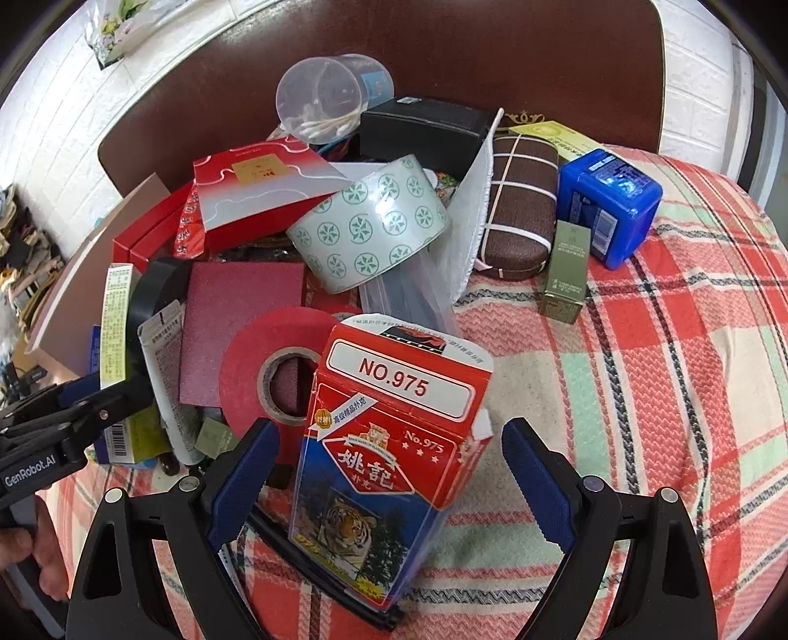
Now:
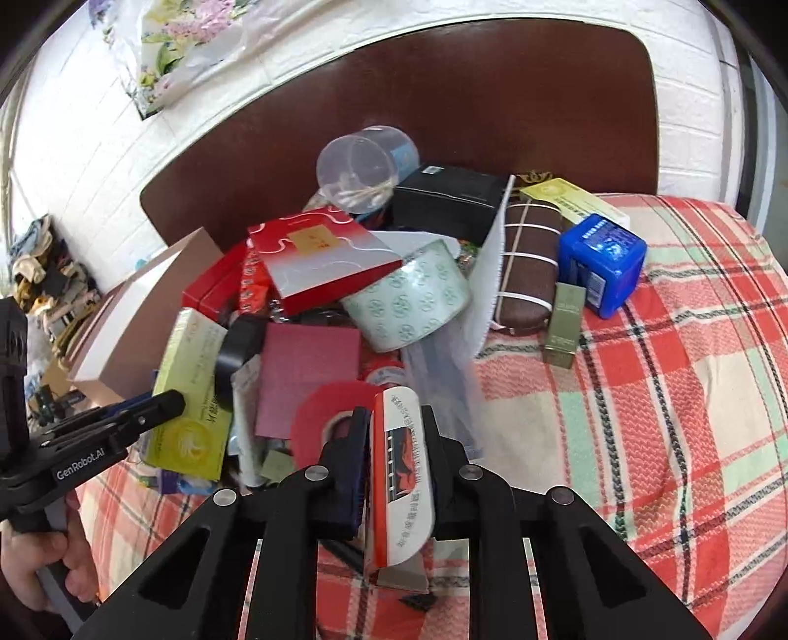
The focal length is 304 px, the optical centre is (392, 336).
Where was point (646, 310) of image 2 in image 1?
[656, 266]
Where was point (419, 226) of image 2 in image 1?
[389, 158]
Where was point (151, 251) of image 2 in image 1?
[110, 208]
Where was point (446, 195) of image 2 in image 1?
[423, 120]
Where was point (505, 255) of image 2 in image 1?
[493, 183]
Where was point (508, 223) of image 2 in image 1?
[496, 152]
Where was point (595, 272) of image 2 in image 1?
[605, 209]
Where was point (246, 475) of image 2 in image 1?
[179, 451]
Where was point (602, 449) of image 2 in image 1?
[614, 428]
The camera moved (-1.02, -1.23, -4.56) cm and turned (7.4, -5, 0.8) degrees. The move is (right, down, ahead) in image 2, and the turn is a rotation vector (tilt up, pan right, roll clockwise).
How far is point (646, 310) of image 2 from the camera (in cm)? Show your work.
In image 1: (656, 266)
Lens distortion: too large to triangulate
Estimated depth ≈ 17.9 cm
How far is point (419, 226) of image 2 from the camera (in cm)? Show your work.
In image 1: (389, 158)
Lens distortion: too large to triangulate
Estimated depth ≈ 29.0 cm
